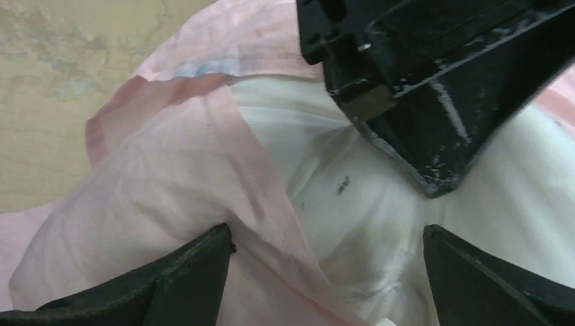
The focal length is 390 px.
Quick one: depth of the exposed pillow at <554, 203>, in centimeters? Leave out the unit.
13.7

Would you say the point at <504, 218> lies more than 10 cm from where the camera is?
yep

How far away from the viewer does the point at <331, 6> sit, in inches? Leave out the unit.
3.5

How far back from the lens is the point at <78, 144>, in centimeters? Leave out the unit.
31.3

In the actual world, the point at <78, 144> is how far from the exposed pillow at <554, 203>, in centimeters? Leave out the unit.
31.4

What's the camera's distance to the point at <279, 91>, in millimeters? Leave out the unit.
163

